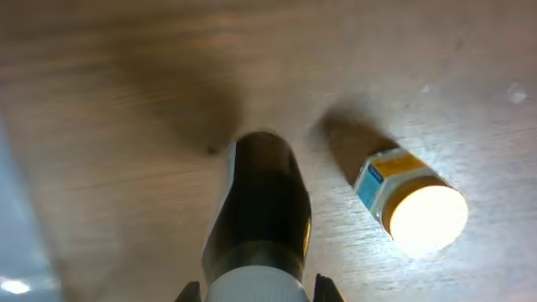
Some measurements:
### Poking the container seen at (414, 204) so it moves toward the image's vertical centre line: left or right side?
right

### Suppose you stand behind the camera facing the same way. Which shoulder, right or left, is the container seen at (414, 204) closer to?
right

